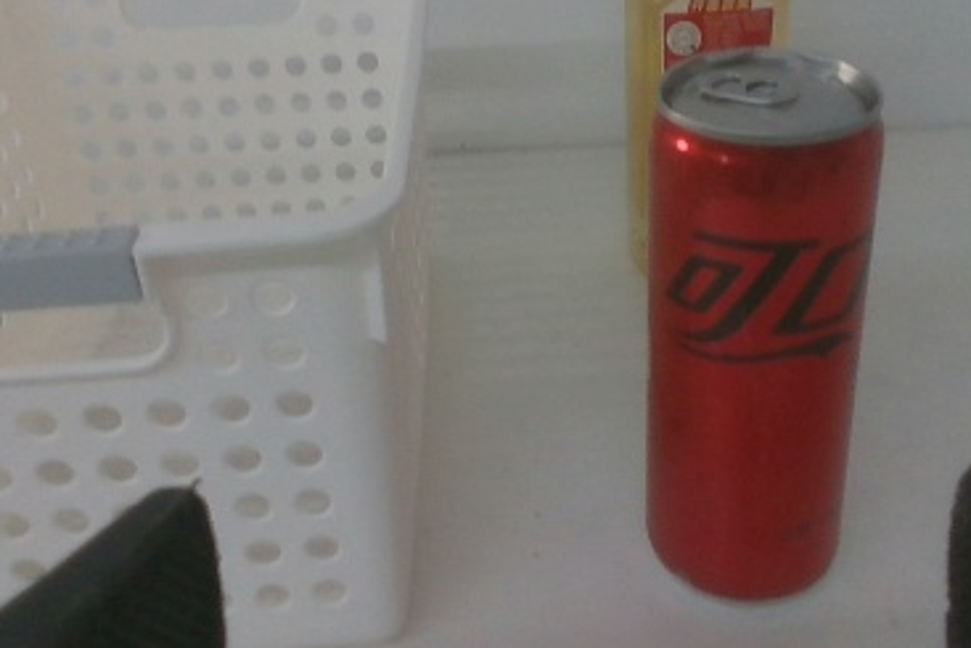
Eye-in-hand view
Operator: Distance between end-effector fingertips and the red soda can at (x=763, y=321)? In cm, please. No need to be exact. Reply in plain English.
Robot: Looks like 17 centimeters.
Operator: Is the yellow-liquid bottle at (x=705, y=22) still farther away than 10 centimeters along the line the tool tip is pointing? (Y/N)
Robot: Y.
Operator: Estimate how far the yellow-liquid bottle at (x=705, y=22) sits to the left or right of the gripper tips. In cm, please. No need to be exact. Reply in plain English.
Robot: My estimate is 5 centimeters to the right.
